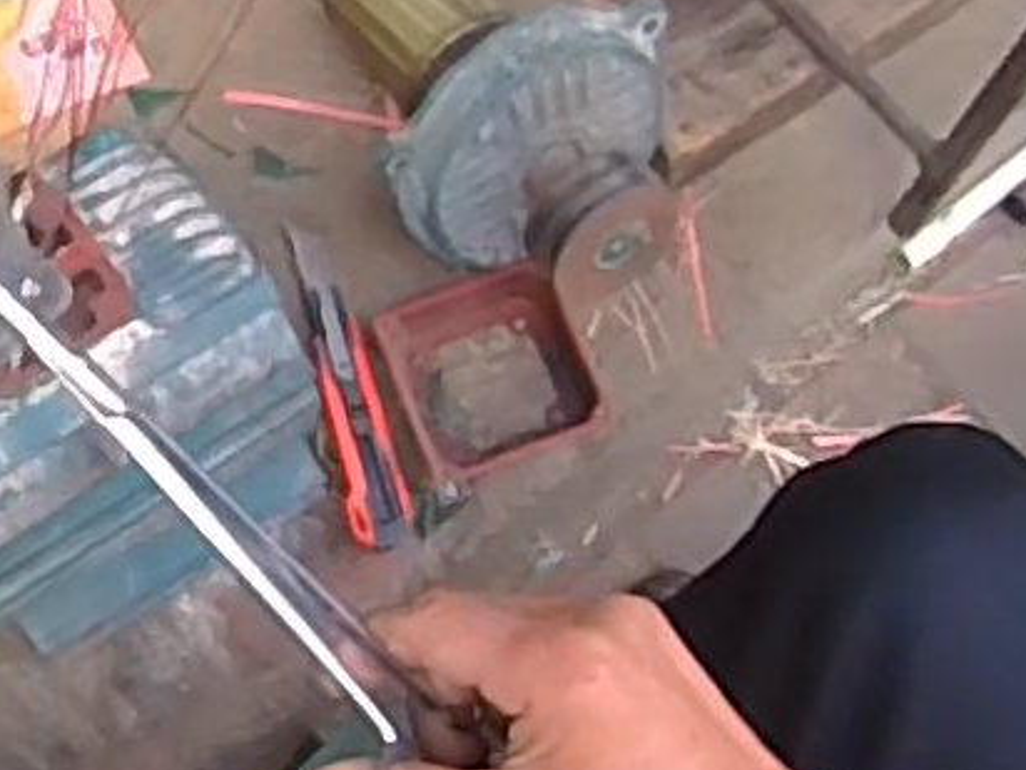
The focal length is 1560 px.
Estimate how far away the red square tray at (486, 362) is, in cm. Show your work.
Endpoints: (397, 411), (581, 338)
Physical span ≈ 11.1 cm
Span in pixels = √((581 − 397)² + (411 − 338)²) = 198 px
Depth = focal length × physical span ÷ span in pixels = 1560 × 11.1 ÷ 198 = 87.5 cm
